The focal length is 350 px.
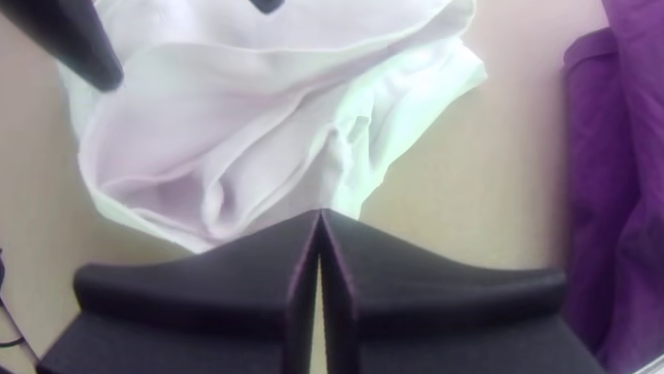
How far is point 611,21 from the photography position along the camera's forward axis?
0.15m

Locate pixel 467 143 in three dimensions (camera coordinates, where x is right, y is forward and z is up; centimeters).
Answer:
(8.6, 21.2, 2.5)

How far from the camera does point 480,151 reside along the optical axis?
0.21 meters

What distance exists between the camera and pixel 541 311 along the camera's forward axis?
4.0 cm

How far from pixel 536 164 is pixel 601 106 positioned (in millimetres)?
59

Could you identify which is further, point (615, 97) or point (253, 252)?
point (615, 97)

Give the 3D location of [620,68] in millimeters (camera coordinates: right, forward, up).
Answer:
(177, 152, 62)

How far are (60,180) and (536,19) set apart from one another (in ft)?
1.38

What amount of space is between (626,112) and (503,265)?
0.12m

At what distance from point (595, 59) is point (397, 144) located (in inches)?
5.76

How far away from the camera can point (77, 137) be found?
0.806 feet

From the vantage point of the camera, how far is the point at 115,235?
22.8 centimetres

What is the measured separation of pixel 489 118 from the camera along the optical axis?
212 mm

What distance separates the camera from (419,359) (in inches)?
1.46

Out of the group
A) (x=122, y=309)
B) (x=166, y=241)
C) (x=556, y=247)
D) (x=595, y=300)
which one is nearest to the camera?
(x=122, y=309)

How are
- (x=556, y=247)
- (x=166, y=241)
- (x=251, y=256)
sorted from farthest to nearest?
(x=166, y=241), (x=556, y=247), (x=251, y=256)

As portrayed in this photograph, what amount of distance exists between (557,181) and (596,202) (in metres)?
0.04

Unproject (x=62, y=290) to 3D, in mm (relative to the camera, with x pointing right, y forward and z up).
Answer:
(-224, 226, -100)

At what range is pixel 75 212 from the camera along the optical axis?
0.24m

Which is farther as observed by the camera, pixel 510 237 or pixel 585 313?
pixel 510 237

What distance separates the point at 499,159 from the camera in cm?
20.7

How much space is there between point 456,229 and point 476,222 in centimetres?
1.3

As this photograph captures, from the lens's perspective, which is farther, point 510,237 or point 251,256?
point 510,237
